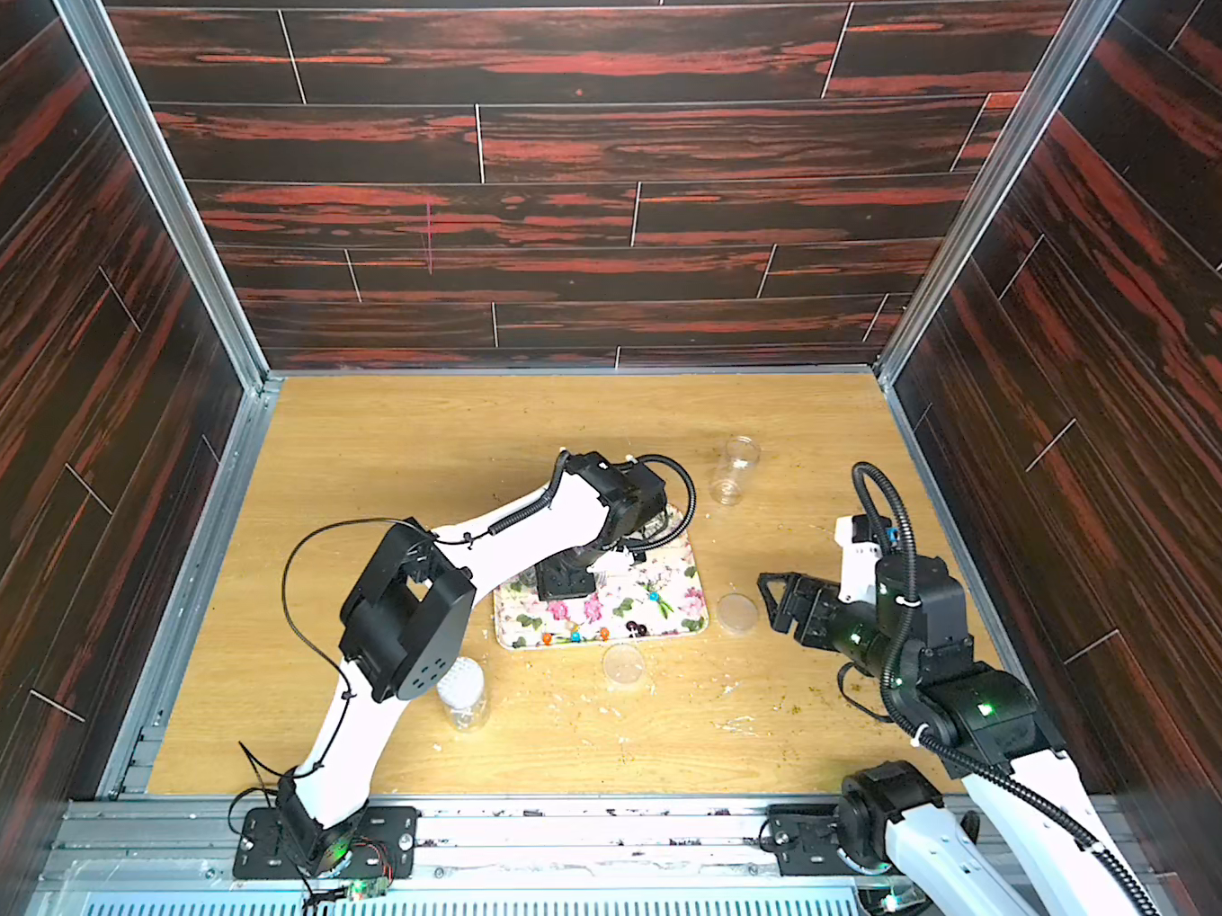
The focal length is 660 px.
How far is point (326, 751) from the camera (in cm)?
60.4
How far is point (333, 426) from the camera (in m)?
1.15
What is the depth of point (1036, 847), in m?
0.47
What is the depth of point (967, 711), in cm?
50.7
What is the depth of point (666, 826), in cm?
77.7
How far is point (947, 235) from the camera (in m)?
1.02
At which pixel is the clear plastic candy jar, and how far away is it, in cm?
(738, 455), 99.8 cm
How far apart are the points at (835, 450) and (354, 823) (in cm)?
89.7
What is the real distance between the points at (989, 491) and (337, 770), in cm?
96.0
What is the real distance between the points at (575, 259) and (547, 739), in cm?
69.6
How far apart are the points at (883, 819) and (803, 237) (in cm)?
78.3
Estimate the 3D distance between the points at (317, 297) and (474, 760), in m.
0.76
